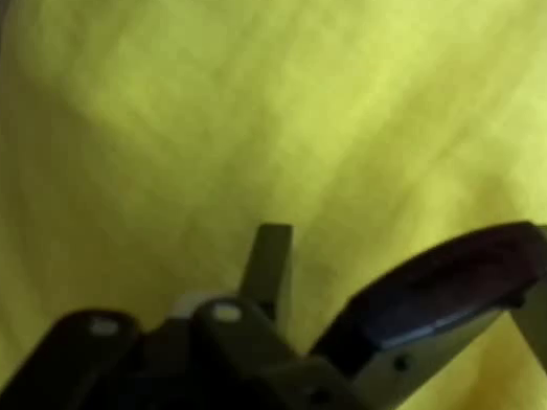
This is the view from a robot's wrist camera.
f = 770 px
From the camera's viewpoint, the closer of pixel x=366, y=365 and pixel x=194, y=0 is pixel x=366, y=365.
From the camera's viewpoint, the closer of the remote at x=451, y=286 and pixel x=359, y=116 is the remote at x=451, y=286.
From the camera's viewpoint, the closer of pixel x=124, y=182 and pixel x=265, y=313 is pixel x=265, y=313.
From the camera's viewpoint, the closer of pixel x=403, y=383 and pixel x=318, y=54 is pixel x=403, y=383.
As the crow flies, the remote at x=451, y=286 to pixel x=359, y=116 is 6.7 cm.
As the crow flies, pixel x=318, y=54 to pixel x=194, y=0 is 3.4 cm.
